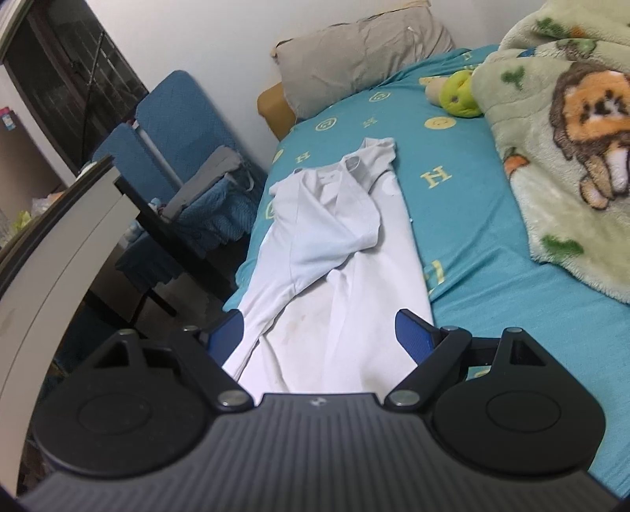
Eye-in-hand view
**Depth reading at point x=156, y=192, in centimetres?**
roughly 135.4 centimetres

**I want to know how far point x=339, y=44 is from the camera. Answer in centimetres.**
roughly 89.4 centimetres

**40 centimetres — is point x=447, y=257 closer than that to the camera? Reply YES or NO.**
YES

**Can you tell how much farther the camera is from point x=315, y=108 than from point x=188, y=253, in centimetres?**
roughly 14.9 centimetres

